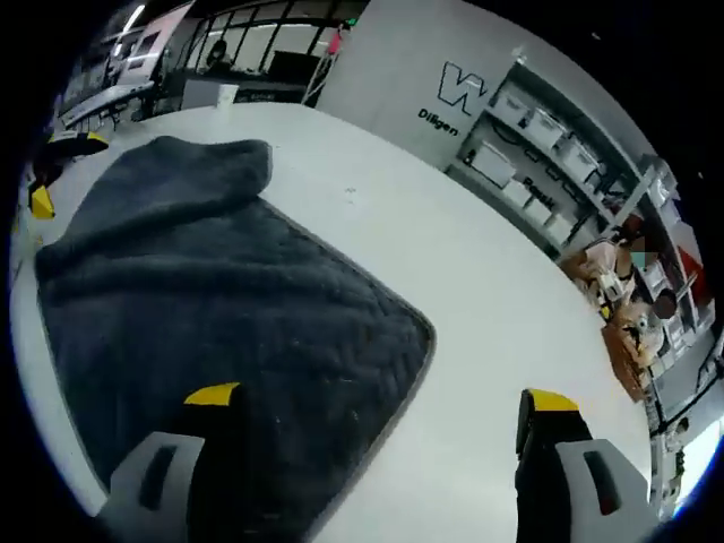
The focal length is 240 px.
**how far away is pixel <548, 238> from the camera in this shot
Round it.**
~177 cm

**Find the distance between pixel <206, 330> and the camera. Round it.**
~15 cm

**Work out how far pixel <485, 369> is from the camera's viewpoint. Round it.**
~25 cm

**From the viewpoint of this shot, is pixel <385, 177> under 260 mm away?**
no

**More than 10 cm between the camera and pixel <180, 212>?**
yes

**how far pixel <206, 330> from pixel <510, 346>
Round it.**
~36 cm

